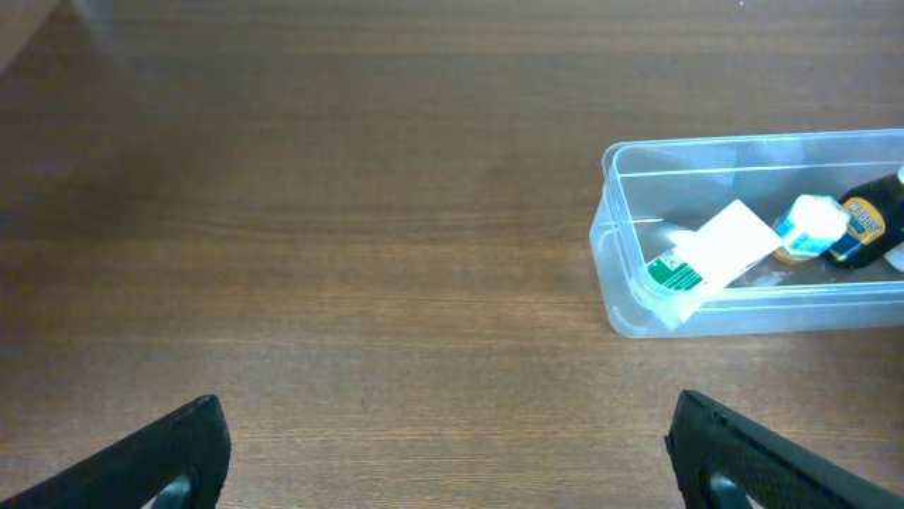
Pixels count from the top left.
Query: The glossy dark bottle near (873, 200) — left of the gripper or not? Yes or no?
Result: No.
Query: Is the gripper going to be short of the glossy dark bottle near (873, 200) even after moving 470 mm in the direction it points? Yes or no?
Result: No.
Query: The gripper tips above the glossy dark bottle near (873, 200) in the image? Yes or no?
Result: No.
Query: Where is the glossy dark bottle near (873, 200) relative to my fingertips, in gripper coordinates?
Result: 329 mm to the right / 45 mm down / 270 mm forward.
